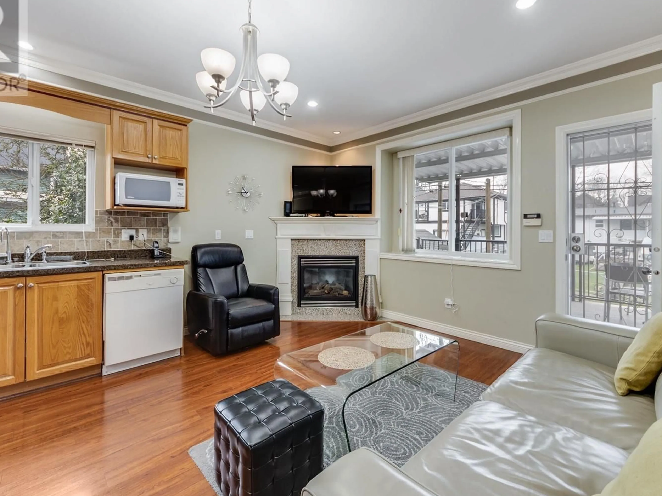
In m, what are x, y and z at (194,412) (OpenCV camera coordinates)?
(-0.89, 1.08, 2.04)

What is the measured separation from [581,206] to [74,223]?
183 inches

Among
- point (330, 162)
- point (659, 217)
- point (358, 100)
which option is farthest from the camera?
point (330, 162)

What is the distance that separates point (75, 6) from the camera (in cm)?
203

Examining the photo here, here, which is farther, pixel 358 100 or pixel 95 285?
pixel 358 100

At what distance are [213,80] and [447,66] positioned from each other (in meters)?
2.02

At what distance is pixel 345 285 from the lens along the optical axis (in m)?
4.53

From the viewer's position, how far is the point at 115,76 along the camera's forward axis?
2.96 m

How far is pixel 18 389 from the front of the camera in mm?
2253

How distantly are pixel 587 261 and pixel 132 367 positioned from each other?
408cm

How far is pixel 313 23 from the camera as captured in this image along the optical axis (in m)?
2.19

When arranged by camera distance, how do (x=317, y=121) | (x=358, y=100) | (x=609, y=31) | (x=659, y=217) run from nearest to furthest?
(x=659, y=217), (x=609, y=31), (x=358, y=100), (x=317, y=121)

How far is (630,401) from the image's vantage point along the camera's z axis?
1305mm

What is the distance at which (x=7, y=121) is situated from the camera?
2598mm

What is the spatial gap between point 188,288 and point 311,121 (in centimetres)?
255

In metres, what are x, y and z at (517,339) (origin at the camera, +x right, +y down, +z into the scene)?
(1.85, 0.92, 3.09)

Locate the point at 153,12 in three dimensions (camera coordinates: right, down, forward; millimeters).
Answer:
(-1167, -1550, 2098)

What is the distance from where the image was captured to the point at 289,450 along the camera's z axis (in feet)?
4.09

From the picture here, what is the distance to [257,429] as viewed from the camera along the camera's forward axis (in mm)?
1223

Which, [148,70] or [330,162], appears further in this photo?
[330,162]

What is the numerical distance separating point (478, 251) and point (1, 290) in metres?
4.24

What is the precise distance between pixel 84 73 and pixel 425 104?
3.35 meters
